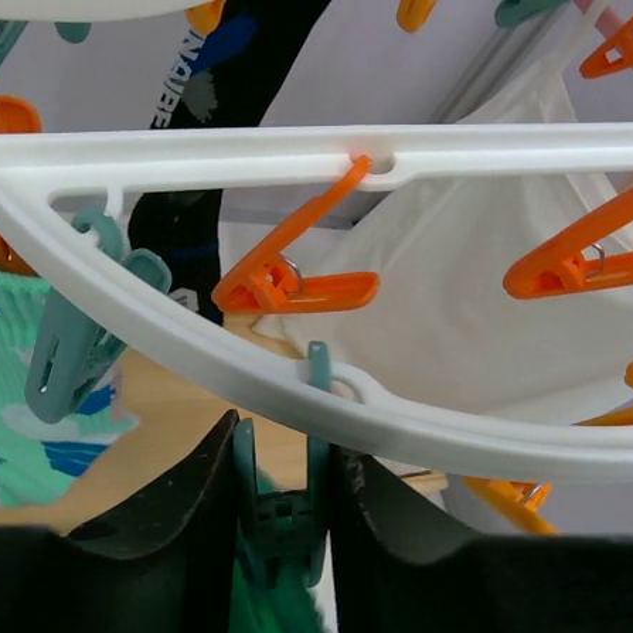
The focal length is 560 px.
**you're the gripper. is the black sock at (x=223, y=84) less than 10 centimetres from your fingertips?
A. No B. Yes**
A

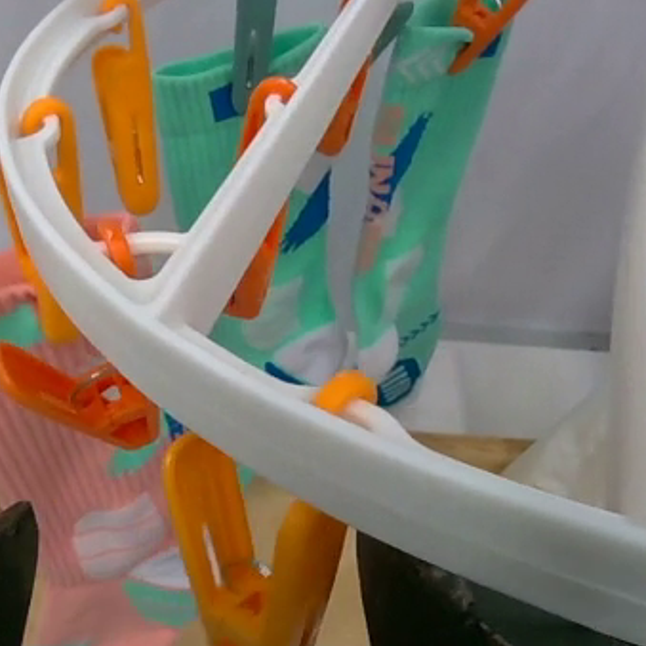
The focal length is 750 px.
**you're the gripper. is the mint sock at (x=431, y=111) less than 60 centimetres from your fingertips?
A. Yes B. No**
A

